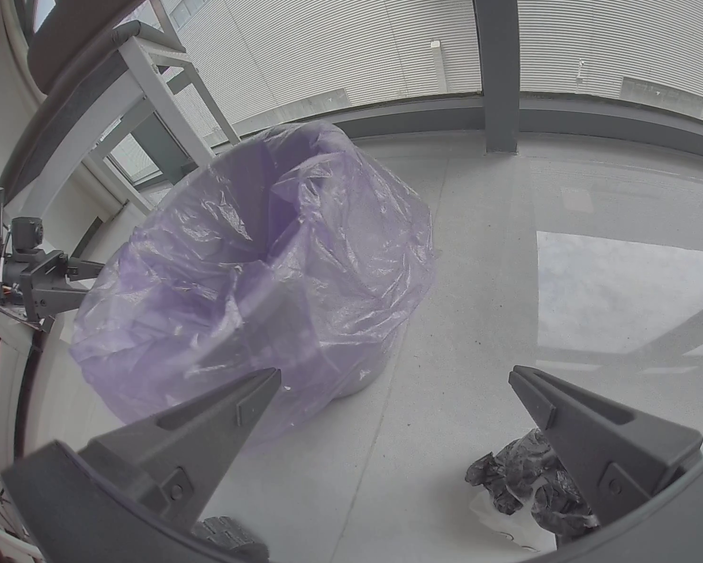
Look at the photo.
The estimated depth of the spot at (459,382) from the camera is 10 in.
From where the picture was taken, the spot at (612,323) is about 7 in away.
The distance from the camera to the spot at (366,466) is 10 in.
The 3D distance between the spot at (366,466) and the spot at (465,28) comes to 29 in.
